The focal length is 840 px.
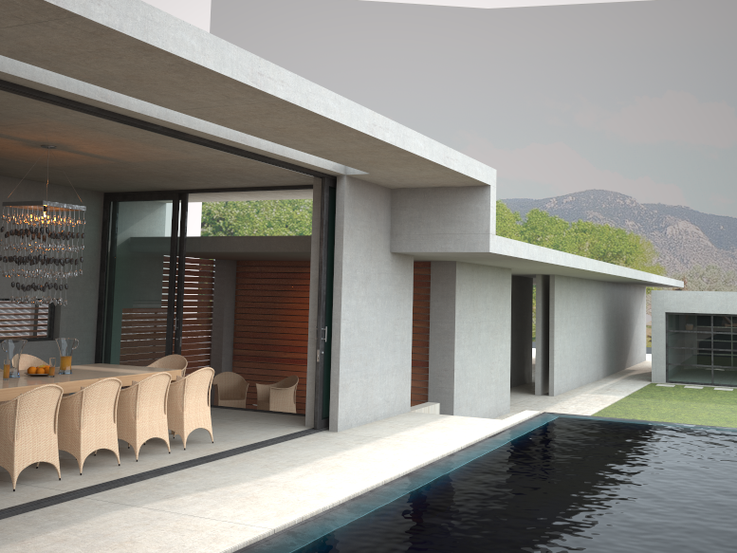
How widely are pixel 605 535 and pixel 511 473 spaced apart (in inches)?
84.9

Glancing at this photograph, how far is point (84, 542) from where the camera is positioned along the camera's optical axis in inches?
233

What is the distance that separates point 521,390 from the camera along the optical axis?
72.2ft

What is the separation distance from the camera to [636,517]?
6882 millimetres

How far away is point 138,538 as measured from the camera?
602 cm

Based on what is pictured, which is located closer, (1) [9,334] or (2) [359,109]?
(2) [359,109]

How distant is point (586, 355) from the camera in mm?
24192

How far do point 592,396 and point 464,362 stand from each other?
24.3 feet

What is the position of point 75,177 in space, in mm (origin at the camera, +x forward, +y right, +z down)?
(11839, -4132, -1395)

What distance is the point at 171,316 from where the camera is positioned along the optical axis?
12914mm

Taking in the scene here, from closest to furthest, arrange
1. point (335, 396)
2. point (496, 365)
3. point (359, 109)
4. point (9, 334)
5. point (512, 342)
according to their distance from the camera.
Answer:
point (359, 109), point (335, 396), point (9, 334), point (496, 365), point (512, 342)

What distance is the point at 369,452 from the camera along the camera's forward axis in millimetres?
9373

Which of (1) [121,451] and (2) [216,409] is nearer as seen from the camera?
(1) [121,451]

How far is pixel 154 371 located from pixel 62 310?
3791 mm

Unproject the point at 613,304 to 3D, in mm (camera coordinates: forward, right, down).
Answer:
(28016, 8191, 913)

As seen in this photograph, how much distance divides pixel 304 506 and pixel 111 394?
2394 mm

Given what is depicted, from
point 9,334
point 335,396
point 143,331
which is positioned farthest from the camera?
point 143,331

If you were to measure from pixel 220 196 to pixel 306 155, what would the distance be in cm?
419

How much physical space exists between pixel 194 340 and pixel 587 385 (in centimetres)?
1217

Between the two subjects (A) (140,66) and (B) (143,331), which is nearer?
(A) (140,66)

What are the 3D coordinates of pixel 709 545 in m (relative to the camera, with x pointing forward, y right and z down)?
(6.14, 2.46, 1.94)

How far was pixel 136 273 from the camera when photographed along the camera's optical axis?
43.5ft

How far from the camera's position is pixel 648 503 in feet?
24.2
